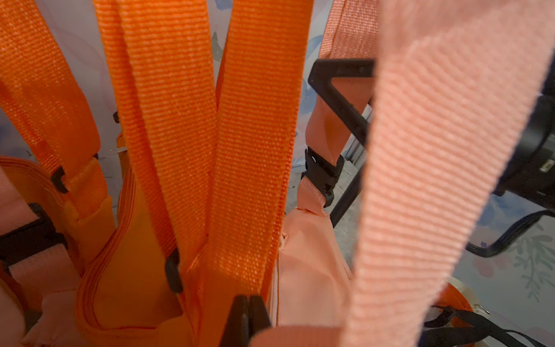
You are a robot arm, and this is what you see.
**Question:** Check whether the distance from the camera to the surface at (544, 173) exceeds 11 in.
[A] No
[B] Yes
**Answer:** [A] No

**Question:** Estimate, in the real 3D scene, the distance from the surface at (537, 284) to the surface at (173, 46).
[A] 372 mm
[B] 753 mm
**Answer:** [B] 753 mm

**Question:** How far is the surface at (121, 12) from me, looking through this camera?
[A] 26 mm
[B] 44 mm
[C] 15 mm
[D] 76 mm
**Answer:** [D] 76 mm

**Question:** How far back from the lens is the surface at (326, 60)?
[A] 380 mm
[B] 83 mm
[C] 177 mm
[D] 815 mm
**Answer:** [C] 177 mm

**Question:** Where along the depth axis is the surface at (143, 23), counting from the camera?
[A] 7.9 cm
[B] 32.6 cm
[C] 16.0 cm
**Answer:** [A] 7.9 cm

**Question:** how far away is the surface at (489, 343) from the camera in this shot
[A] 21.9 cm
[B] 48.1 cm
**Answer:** [B] 48.1 cm

